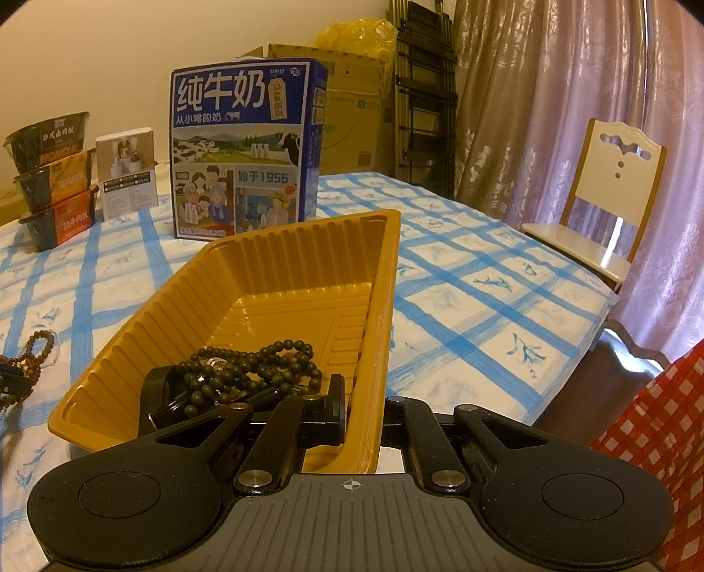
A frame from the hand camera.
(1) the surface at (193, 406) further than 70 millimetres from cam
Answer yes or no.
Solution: yes
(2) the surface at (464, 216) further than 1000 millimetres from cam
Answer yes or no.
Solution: no
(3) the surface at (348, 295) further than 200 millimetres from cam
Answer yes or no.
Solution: yes
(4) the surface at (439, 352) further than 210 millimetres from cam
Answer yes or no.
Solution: yes
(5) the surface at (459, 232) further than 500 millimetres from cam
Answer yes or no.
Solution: yes
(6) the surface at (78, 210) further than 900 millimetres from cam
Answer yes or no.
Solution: no
